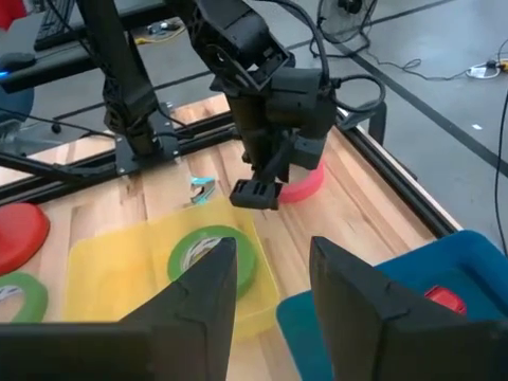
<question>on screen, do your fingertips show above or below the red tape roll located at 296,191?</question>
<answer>Below</answer>
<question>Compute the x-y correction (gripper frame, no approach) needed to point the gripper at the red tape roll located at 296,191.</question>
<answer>Right: 7.2 centimeters / down: 13.2 centimeters</answer>
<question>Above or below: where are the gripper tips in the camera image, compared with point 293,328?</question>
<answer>Above</answer>
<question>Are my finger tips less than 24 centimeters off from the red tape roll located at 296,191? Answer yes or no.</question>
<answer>No</answer>
